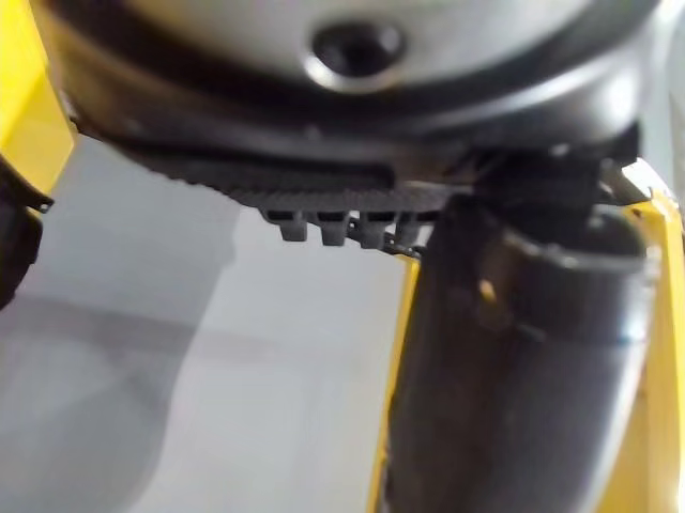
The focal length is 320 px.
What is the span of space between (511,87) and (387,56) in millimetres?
16

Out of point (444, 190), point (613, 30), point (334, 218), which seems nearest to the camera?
point (613, 30)

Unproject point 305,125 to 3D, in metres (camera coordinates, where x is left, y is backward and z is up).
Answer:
(0.007, -0.045, 0.021)

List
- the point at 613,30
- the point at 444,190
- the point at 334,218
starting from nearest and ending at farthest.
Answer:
the point at 613,30 < the point at 444,190 < the point at 334,218

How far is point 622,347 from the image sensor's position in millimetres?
40

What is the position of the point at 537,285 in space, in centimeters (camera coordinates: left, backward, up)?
(-2.4, -4.2, -0.1)

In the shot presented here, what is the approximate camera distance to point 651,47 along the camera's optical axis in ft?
0.127

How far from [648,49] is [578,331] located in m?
0.037

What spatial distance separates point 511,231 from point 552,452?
0.111 ft

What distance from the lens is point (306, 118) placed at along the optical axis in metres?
0.044

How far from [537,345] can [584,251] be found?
0.014 metres

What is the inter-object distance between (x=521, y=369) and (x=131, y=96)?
6.6 cm

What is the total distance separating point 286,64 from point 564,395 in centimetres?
5.9

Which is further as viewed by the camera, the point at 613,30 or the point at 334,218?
the point at 334,218

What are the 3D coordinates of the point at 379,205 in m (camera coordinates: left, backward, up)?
(-0.005, -0.070, 0.015)

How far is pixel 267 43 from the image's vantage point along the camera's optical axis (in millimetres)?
40

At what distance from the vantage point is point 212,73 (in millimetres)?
42

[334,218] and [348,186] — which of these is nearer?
[348,186]

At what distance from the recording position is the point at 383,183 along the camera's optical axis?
55 mm

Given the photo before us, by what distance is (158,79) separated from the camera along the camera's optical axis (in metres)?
0.042

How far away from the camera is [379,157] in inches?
1.92

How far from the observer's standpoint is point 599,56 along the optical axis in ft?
0.128
